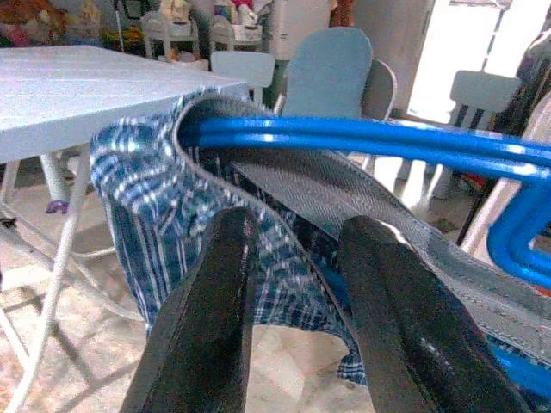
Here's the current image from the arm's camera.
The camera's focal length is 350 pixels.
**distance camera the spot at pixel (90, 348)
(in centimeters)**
Approximately 89.1 centimeters

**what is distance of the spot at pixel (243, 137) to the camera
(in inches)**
Approximately 4.1 inches

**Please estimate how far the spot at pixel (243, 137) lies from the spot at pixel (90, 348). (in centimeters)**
Approximately 99.3 centimeters

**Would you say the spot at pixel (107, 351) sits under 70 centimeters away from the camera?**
No

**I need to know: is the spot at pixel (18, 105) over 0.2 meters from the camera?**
Yes

